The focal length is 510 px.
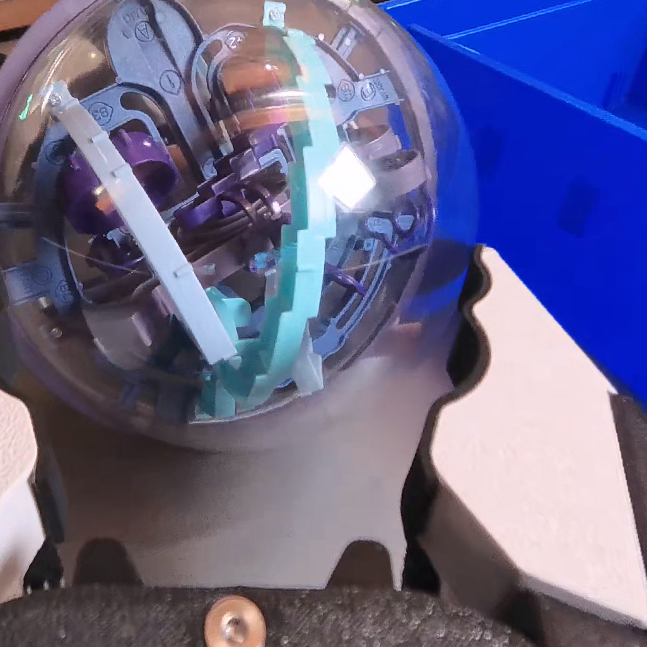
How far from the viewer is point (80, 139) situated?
10.6 cm

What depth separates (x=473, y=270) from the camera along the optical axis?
124 mm

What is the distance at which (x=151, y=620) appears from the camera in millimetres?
51

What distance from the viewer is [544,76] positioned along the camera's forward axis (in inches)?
13.07

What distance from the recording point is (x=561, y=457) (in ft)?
0.263

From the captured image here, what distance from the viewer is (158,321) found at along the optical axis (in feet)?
0.396

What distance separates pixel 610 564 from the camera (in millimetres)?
69
